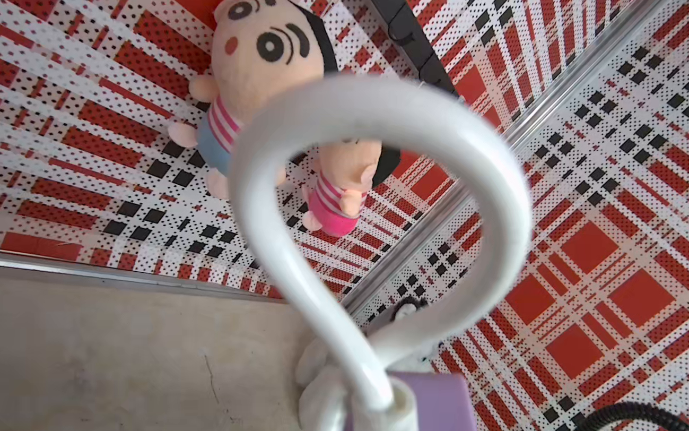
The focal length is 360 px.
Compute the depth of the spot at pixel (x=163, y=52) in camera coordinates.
39.2 cm
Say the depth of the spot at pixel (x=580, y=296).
59.6 cm
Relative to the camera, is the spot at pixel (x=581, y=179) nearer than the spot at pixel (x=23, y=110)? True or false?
false
